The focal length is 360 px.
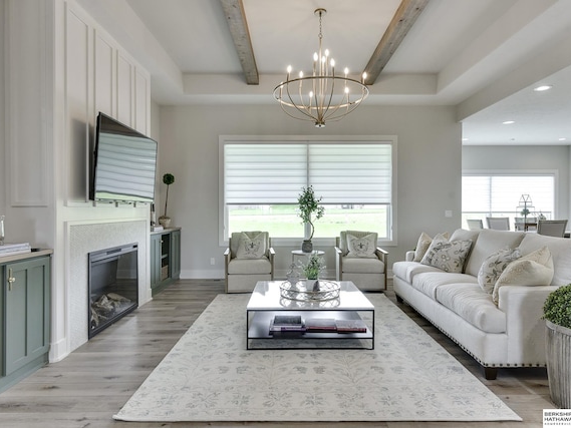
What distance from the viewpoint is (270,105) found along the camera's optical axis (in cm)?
584

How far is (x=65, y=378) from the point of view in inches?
98.3

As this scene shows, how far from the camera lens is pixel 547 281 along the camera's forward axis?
2467 millimetres

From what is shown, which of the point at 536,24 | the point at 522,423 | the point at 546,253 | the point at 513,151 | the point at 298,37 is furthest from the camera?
the point at 513,151

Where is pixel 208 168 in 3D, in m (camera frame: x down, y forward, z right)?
(-0.75, 5.92, -1.27)

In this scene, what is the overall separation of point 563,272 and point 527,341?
63 centimetres

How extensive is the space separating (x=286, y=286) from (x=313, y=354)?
0.87m

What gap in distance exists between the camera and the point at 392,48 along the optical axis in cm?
414

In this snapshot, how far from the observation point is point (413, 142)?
5.87 meters

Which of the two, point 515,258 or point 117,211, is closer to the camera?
point 515,258

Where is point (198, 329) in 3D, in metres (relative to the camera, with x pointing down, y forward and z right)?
(1.11, 3.44, -0.84)

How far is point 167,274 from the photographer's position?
17.7ft

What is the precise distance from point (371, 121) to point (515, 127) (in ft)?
9.35

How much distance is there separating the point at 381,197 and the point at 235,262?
2691 mm

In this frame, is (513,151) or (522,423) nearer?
(522,423)

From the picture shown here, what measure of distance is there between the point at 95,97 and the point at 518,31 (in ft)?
13.3

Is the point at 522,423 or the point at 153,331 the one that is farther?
the point at 153,331

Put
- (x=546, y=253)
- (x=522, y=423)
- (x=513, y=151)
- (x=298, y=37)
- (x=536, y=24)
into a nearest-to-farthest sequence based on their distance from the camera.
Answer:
(x=522, y=423), (x=546, y=253), (x=536, y=24), (x=298, y=37), (x=513, y=151)

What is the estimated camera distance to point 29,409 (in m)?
2.11

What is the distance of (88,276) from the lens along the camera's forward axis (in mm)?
3224

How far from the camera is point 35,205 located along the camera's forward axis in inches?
110

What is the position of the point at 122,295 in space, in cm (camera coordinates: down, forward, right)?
(89, 395, -178)

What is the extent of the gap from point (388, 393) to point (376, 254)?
125 inches
